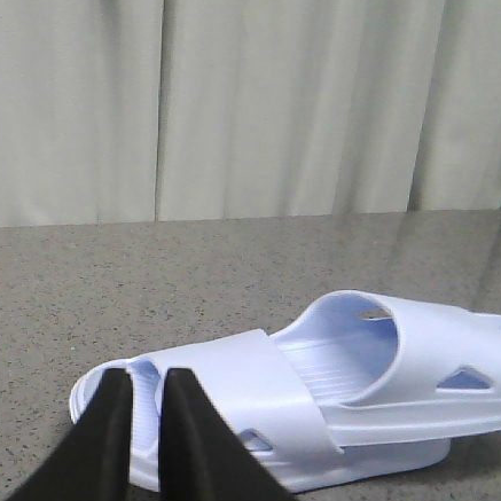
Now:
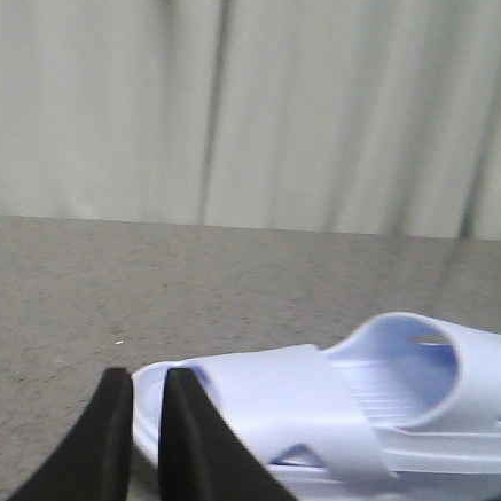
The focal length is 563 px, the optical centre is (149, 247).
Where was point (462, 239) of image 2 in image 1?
[411, 211]
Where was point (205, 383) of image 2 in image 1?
[155, 377]
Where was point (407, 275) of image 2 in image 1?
[360, 252]
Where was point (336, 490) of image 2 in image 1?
[285, 471]
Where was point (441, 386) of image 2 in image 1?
[384, 359]
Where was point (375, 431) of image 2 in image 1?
[321, 409]
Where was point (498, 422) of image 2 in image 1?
[436, 389]
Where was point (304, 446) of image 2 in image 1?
[253, 431]
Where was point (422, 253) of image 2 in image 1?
[374, 229]
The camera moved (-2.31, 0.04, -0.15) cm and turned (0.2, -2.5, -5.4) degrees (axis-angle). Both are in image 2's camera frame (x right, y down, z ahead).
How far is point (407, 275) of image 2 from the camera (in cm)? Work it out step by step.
Match in image 1: (360, 252)
Lens distortion: small
With the camera's turn undone = (360, 252) rotated by (-0.2, 2.5, 5.4) degrees = (387, 275)
Disparity in x = 387 - 407 = -20 px
Pixels from centre = 387 - 149 = 238 px
Depth = (focal length * move right - pixels from centre * move ahead) / disparity = (563 * (-2.31) - 238 * (-0.15)) / (-20) = (-1300.53 - (-35.7)) / (-20) = -1264.83 / (-20) = 63.2 cm
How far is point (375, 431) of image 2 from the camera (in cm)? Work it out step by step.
Match in image 1: (321, 409)
Lens distortion: small
With the camera's turn undone = (321, 409) rotated by (-0.2, 2.5, 5.4) degrees = (332, 430)
Disparity in x = 332 - 375 = -43 px
Pixels from centre = 332 - 149 = 183 px
Depth = (focal length * move right - pixels from centre * move ahead) / disparity = (563 * (-2.31) - 183 * (-0.15)) / (-43) = (-1300.53 - (-27.45)) / (-43) = -1273.08 / (-43) = 29.6 cm
